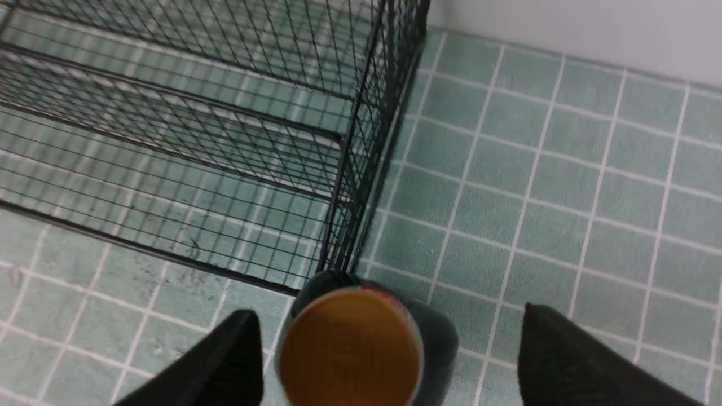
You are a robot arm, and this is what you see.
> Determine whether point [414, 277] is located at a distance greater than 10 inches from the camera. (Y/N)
Y
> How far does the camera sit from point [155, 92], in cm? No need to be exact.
Around 45 centimeters
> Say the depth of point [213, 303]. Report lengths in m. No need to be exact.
Around 0.38 meters
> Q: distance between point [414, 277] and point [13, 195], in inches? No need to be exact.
Around 13 inches
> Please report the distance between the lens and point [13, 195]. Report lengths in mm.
Around 432 millimeters
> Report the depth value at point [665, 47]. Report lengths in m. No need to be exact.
Around 0.38 meters
